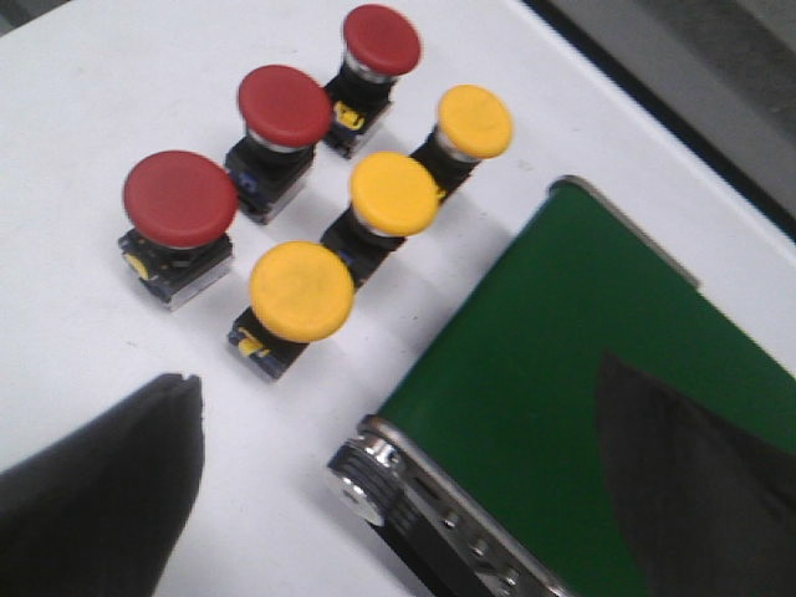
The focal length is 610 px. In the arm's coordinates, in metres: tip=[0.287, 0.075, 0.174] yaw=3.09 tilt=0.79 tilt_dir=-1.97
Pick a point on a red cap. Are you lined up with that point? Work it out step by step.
Red cap: at (382, 40)
Where the gripper would land, going straight down: (258, 481)
Offset right in the picture: about 0.025 m
Offset up in the picture: about 0.187 m
Picture right, in the arm's axes = (cos(yaw), sin(yaw)) = (cos(3.09), sin(3.09)) = (-0.999, 0.052)
Picture up, in the arm's axes = (-sin(yaw), cos(yaw)) = (-0.052, -0.999)
Move = offset right * picture right + offset up * picture up = 0.025 * (-0.999, 0.052) + 0.187 * (-0.052, -0.999) = (-0.035, -0.186) m
Target = tip + move = (0.287, 0.075) + (-0.035, -0.186) = (0.252, -0.111) m
Distance to move = sqrt((-0.035)^2 + (-0.186)^2) = 0.189 m
Lined up (within 0.02 m)? 0.189 >= 0.02, so no
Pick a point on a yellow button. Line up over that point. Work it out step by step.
Yellow button: at (302, 285)
Where the gripper would land, going straight down: (258, 481)
Offset right in the picture: about -0.002 m
Offset up in the picture: about 0.064 m
Picture right, in the arm's axes = (cos(yaw), sin(yaw)) = (cos(3.09), sin(3.09)) = (-0.999, 0.052)
Picture up, in the arm's axes = (-sin(yaw), cos(yaw)) = (-0.052, -0.999)
Move = offset right * picture right + offset up * picture up = -0.002 * (-0.999, 0.052) + 0.064 * (-0.052, -0.999) = (-0.001, -0.064) m
Target = tip + move = (0.287, 0.075) + (-0.001, -0.064) = (0.286, 0.011) m
Distance to move = sqrt((-0.001)^2 + (-0.064)^2) = 0.064 m
Lined up already (within 0.02 m)? 0.064 >= 0.02, so no
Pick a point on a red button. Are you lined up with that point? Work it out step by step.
Red button: at (180, 195)
Where the gripper would land, going straight down: (258, 481)
Offset right in the picture: about -0.048 m
Offset up in the picture: about 0.092 m
Picture right, in the arm's axes = (cos(yaw), sin(yaw)) = (cos(3.09), sin(3.09)) = (-0.999, 0.052)
Picture up, in the arm's axes = (-sin(yaw), cos(yaw)) = (-0.052, -0.999)
Move = offset right * picture right + offset up * picture up = -0.048 * (-0.999, 0.052) + 0.092 * (-0.052, -0.999) = (0.043, -0.094) m
Target = tip + move = (0.287, 0.075) + (0.043, -0.094) = (0.330, -0.019) m
Distance to move = sqrt(0.043^2 + (-0.094)^2) = 0.103 m
Lined up (within 0.02 m)? 0.103 >= 0.02, so no
